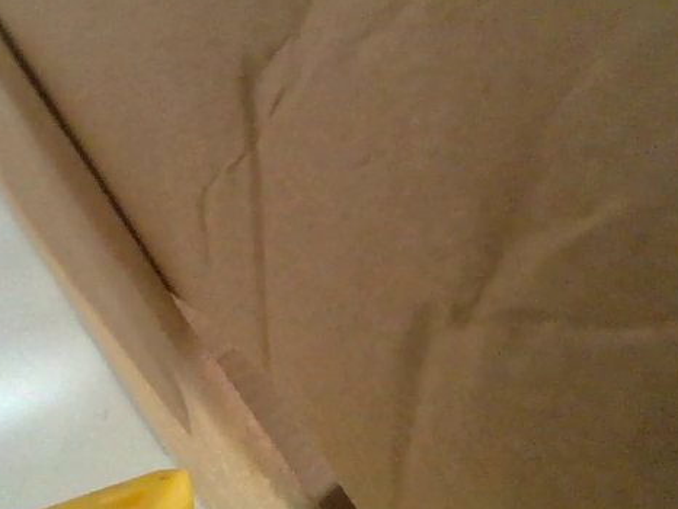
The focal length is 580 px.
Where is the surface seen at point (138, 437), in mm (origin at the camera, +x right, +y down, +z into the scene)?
(-45, 41, 124)

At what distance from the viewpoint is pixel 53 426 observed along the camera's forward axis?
0.12 metres

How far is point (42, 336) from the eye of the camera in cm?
12.5

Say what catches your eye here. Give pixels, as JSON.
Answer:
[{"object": "creased cardboard", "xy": [463, 230]}]

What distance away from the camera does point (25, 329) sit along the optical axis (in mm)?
124

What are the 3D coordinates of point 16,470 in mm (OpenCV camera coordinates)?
(-66, 44, 110)

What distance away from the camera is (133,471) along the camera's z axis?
0.393 feet

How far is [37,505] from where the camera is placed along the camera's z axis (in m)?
0.11

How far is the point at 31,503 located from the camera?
4.28 inches

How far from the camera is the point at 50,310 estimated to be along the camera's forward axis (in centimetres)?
12.8

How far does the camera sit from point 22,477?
0.11m

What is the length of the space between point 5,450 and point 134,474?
2.7 centimetres
